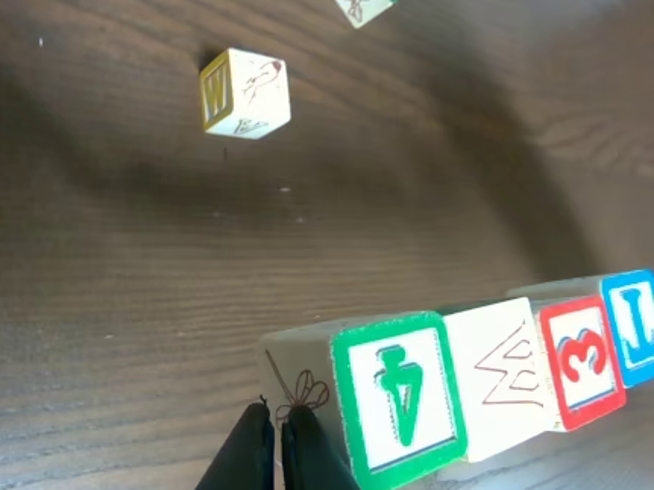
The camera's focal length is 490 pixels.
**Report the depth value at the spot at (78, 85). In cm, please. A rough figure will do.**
20 cm

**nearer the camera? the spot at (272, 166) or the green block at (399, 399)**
The green block at (399, 399)

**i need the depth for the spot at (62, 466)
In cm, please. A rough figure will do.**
17 cm

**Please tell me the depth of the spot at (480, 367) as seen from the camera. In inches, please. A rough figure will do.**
4 in

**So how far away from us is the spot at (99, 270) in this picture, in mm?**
193 mm

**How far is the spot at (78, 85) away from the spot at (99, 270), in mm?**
78 mm

